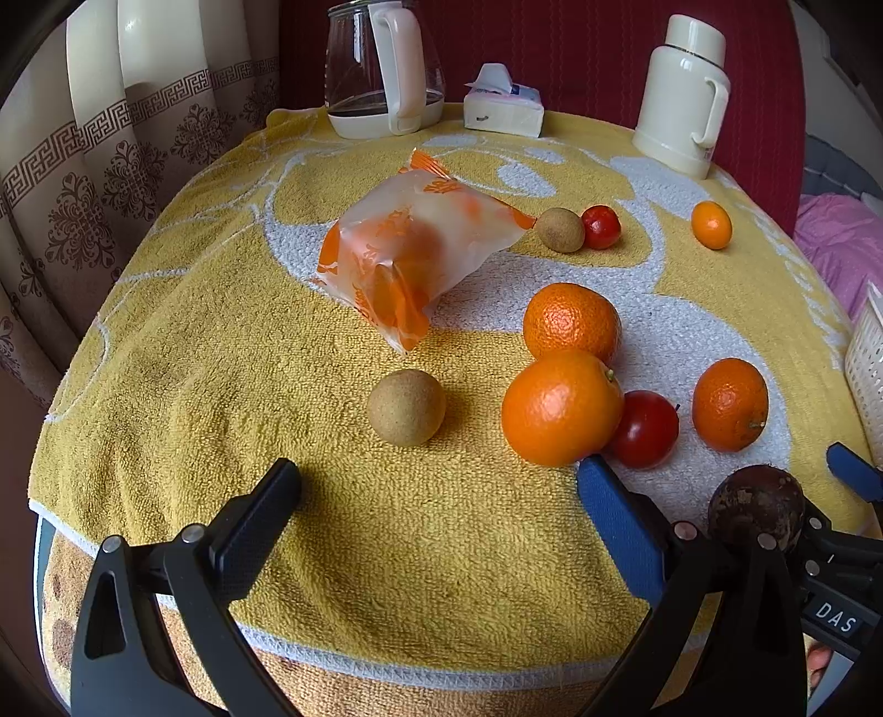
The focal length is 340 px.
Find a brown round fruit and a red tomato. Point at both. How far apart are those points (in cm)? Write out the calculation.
Brown round fruit: pixel (406, 407), depth ≈ 10.7 cm
Red tomato: pixel (643, 429), depth ≈ 9.8 cm
Gap across the image ≈ 8.0 cm
Depth gap = 10.7 - 9.8 = 0.9 cm
Total distance = √(gap across the image² + depth gap²) = √(8.0² + 0.9²) = 8.1 cm
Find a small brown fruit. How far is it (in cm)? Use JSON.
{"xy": [560, 230], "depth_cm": 17.5}
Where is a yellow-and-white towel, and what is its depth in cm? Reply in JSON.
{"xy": [221, 342], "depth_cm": 15.1}
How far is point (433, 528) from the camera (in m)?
0.100
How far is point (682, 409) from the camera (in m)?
0.125
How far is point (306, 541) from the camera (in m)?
0.096
